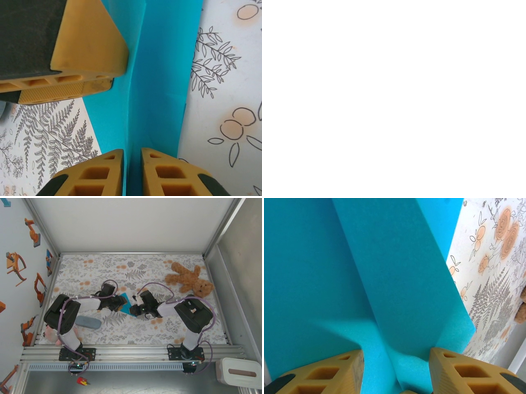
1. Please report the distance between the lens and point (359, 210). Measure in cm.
6.2
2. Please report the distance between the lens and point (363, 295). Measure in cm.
7.8
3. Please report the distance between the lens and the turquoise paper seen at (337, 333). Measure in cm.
7.6
